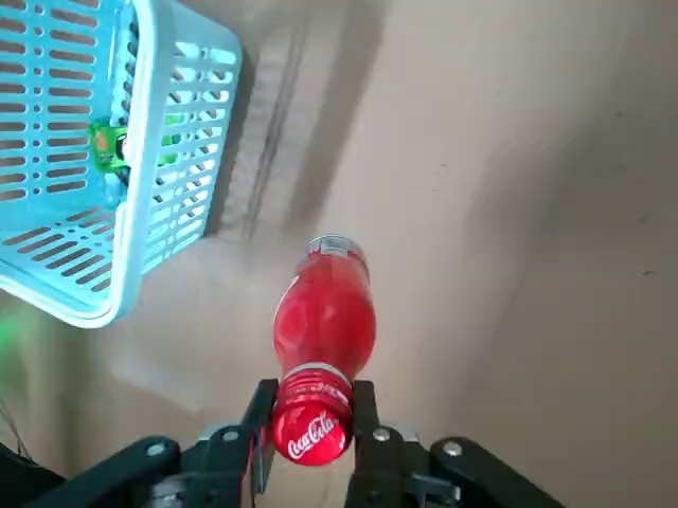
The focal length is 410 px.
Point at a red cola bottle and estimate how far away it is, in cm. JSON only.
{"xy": [323, 323], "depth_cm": 17.0}
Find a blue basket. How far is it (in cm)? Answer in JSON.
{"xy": [146, 66], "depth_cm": 27.5}
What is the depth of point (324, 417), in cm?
12.4
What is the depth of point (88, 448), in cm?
76.7
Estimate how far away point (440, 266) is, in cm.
45.3
